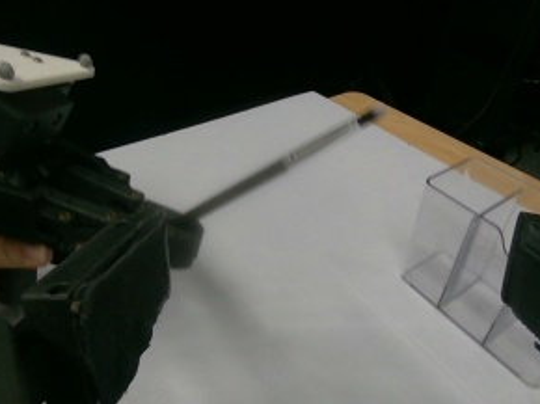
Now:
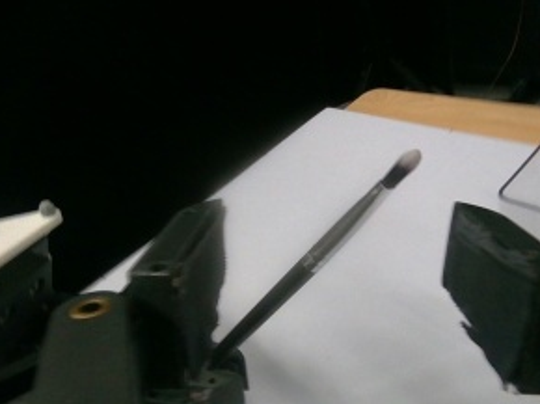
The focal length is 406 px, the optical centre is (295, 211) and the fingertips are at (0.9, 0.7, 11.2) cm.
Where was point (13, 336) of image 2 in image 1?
[23, 148]
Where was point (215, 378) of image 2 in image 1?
[179, 233]
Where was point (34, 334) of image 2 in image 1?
[38, 155]
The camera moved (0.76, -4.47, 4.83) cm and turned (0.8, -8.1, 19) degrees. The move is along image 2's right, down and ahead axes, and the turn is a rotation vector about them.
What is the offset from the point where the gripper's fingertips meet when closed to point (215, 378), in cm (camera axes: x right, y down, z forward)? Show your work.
In image 1: (179, 233)
Lens distortion: small
With the camera's turn undone = (179, 233) rotated by (-0.8, 8.1, -19) degrees = (252, 264)
Disparity in y = 264 − 378 = -114 px
Pixels from centre = 264 − 211 = 53 px
Depth = (focal length × move down − pixels from centre × move ahead) / disparity = (406 × (-4.47) − 53 × 4.83) / (-114) = (-1814.82 − 255.99) / (-114) = -2070.81 / (-114) = 18.2 cm
Right of the camera = (x − centre x) × depth / focal length = (215 − 295) × 18.2 / 406 = -3.6 cm
Down from the camera = (y − centre y) × depth / focal length = (378 − 211) × 18.2 / 406 = 7.5 cm
From the fingertips = (right, down, depth) − fingertips = (-3.6, 7.5, 18.2) − (0.9, 0.7, 11.2) = (-4.5, 6.8, 7.0) cm
Between the fingers? no
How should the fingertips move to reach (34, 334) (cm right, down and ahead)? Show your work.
In image 1: (38, 155)
Lens distortion: small
With the camera's turn undone = (38, 155) rotated by (-0.8, 8.1, -19) degrees = (109, 236)
Disparity in y = 236 − 334 = -98 px
Pixels from centre = 236 − 211 = 25 px
Depth = (focal length × move down − pixels from centre × move ahead) / disparity = (406 × (-4.47) − 25 × 4.83) / (-98) = (-1814.82 − 120.75) / (-98) = -1935.57 / (-98) = 19.8 cm
Right of the camera = (x − centre x) × depth / focal length = (34 − 295) × 19.8 / 406 = -12.7 cm
Down from the camera = (y − centre y) × depth / focal length = (334 − 211) × 19.8 / 406 = 6.0 cm
From the fingertips = (right, down, depth) − fingertips = (-12.7, 6.0, 19.8) − (0.9, 0.7, 11.2) = (-13.6, 5.3, 8.6) cm
Between the fingers? no
